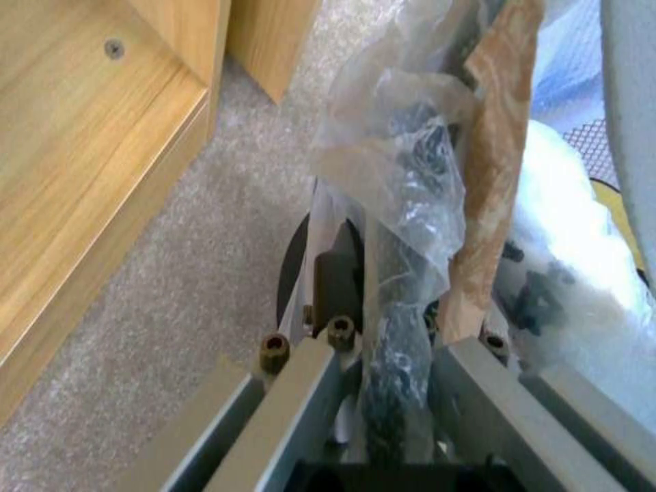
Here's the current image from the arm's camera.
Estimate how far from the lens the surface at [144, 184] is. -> 29.0 centimeters
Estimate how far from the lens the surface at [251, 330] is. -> 38.7 centimeters
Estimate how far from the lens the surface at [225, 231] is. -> 39.5 centimeters
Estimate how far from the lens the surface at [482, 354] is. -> 9.2 centimeters
